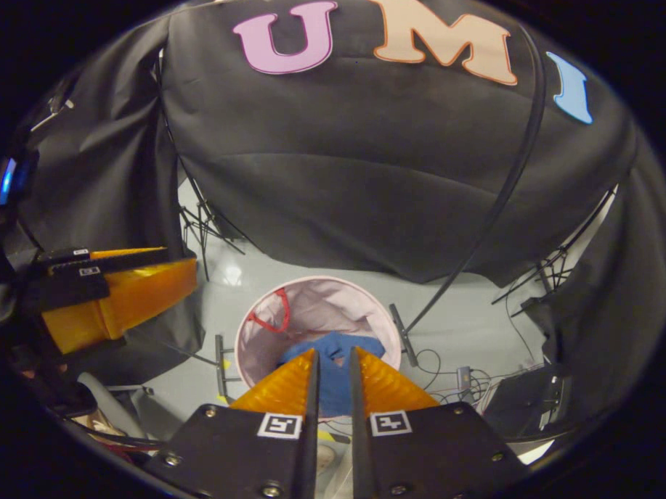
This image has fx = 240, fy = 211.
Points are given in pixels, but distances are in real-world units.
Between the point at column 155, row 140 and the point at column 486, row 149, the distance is 926 mm.
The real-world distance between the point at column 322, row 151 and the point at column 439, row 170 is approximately 330 mm.
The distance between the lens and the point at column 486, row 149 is 460 mm.
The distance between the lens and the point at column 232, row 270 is 1058 mm.
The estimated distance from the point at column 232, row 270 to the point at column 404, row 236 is 808 mm.
